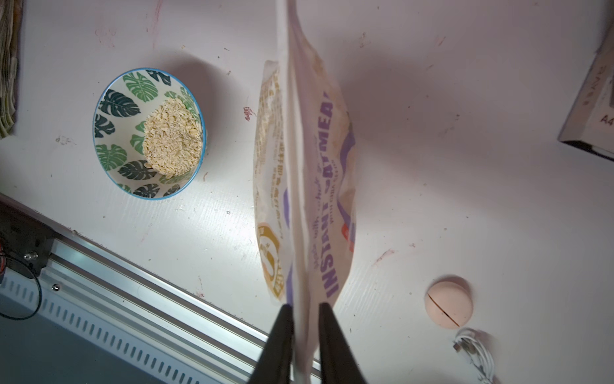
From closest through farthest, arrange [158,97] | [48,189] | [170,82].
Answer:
[170,82] → [158,97] → [48,189]

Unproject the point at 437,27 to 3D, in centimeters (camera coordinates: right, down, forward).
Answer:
(14.2, -16.8, 24.5)

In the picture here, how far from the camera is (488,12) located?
24.0cm

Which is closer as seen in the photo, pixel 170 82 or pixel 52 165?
pixel 170 82

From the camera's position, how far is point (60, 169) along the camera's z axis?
29.1 centimetres

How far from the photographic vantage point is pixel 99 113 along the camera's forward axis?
0.224 m

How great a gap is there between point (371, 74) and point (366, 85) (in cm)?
1.3

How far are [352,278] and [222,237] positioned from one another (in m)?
0.173

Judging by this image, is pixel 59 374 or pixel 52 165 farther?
pixel 59 374

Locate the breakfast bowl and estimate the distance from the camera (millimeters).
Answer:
[118,108], 233 millimeters

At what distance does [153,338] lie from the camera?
0.305m

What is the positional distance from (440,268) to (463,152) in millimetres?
130

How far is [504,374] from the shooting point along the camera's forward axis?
11.03 inches

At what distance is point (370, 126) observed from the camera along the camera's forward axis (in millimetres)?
260

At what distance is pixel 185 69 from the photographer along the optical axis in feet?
0.873

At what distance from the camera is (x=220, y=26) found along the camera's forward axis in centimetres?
25.9

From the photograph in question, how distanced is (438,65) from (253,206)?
0.261m

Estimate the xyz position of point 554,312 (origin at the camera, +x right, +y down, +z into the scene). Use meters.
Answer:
(0.291, 0.132, 0.269)
